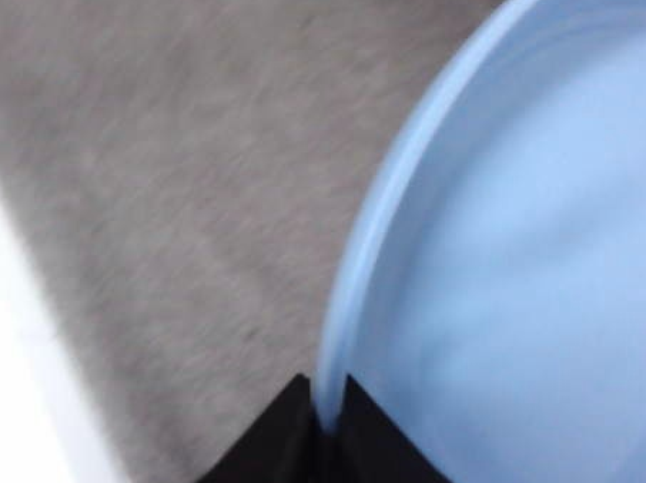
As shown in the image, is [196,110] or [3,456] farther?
[196,110]

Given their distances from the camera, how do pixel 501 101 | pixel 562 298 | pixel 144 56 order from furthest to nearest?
pixel 144 56 > pixel 562 298 > pixel 501 101

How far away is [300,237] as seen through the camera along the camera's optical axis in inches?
10.10

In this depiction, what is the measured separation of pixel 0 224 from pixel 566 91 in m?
0.197

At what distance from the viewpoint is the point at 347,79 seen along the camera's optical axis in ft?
0.915

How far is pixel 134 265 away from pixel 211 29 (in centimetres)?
10.7

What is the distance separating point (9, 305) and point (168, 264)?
57 mm

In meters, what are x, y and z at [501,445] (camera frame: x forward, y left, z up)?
(0.159, -0.044, -0.050)

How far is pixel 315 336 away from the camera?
0.810 ft

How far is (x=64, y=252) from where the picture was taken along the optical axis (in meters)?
0.237

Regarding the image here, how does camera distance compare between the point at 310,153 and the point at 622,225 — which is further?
the point at 310,153

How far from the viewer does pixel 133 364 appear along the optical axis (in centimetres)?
23.2

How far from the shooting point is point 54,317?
23.1 cm

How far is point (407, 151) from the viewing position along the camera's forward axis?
0.096m

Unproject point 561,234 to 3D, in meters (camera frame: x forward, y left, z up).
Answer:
(0.154, -0.057, 0.002)

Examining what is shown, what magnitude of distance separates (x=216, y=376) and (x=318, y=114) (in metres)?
0.116

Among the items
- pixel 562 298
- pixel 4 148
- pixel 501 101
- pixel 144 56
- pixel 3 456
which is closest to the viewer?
pixel 501 101

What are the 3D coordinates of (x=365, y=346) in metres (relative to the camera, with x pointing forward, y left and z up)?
(0.134, -0.009, -0.022)

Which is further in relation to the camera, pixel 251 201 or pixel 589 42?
pixel 251 201

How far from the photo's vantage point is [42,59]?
0.255m

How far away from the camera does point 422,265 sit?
0.456 feet

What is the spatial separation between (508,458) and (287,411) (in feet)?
0.269

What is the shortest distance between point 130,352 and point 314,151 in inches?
4.24
